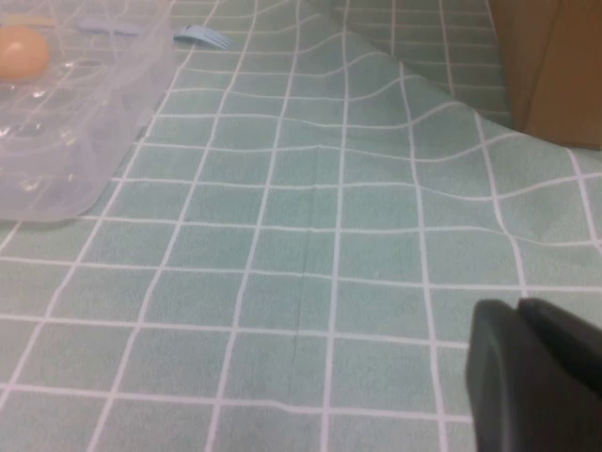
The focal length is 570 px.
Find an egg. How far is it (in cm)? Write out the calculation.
Pixel: (23, 46)
Opposite edges: (24, 26), (24, 79)
Size in the image = 79 - 26 = 53 px
Physical size ~ 4.2 cm
Depth = focal length * physical size / size in the image = 570 * 4.2 / 53 = 45.2 cm
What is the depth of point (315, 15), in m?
0.534
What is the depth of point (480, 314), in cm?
11.3
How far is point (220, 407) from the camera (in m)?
0.245
